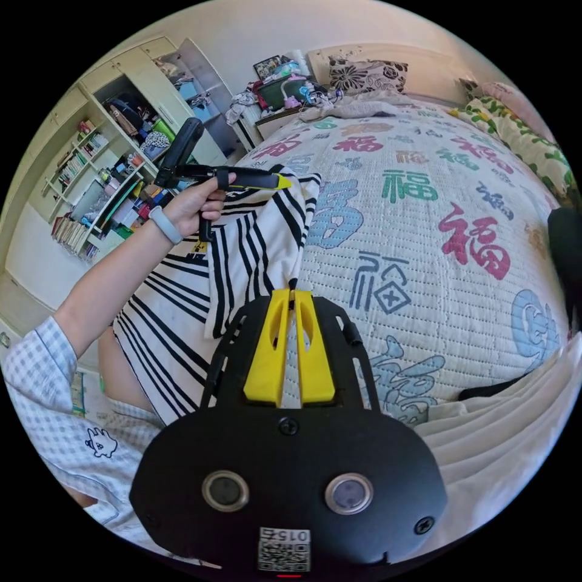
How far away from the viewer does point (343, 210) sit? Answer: Roughly 22.6 cm from the viewpoint.
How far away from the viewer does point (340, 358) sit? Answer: Roughly 7.0 cm from the viewpoint.
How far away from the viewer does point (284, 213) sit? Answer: Roughly 25.0 cm from the viewpoint.
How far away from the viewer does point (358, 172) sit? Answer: Roughly 25.8 cm from the viewpoint.
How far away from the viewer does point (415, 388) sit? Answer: Roughly 11.2 cm from the viewpoint.
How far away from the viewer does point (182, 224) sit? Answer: Roughly 20.9 cm from the viewpoint.
